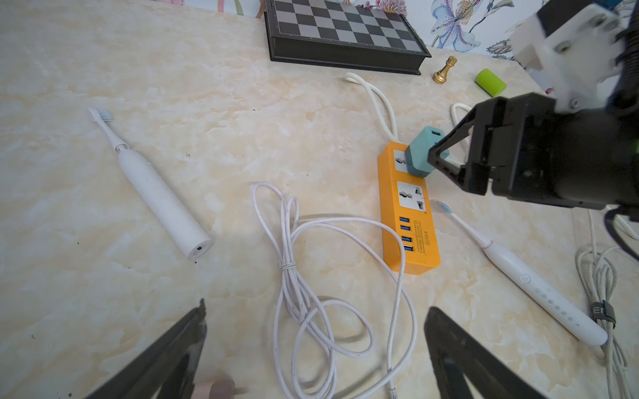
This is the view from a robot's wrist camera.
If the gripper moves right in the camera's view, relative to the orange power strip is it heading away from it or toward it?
toward it

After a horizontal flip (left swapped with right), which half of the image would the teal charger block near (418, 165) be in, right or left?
left

